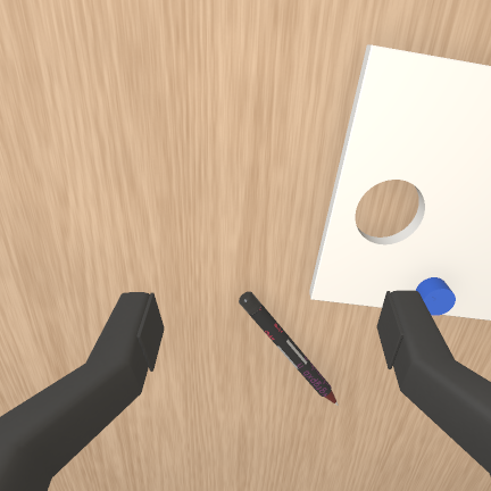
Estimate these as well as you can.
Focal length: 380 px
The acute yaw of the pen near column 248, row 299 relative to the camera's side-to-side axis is 54°.
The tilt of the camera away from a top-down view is 27°.
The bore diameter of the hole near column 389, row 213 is 1.2 inches.
